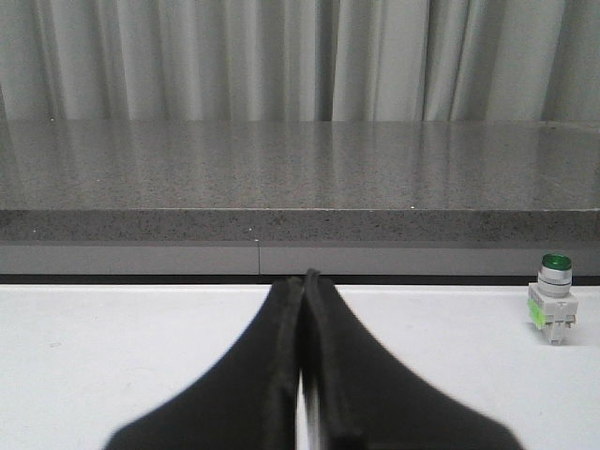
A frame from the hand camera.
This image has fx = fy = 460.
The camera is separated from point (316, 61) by 42 in.
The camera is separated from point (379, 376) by 3 in.
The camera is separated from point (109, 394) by 14 in.
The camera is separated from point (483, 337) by 18 in.
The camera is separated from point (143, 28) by 41 in.
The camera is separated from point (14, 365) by 16 in.
